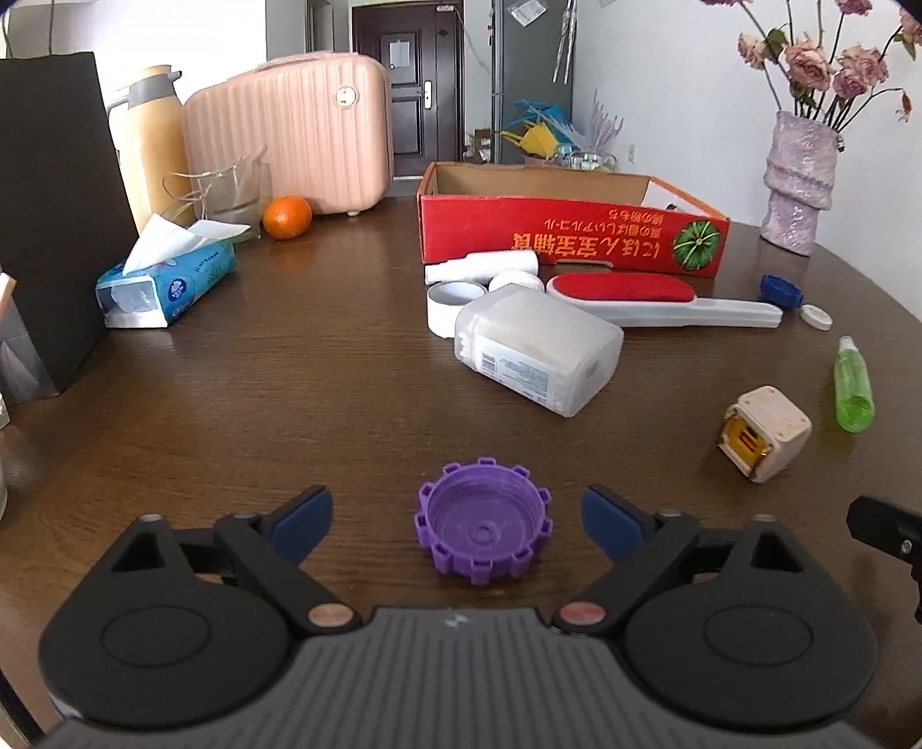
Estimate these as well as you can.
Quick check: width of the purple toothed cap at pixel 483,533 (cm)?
5.1
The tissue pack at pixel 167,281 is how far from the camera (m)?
0.315
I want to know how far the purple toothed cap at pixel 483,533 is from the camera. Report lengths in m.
0.171
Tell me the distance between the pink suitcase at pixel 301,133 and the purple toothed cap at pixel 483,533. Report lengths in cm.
54.2
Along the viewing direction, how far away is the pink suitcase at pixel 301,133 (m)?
0.474
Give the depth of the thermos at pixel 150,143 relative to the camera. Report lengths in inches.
17.9
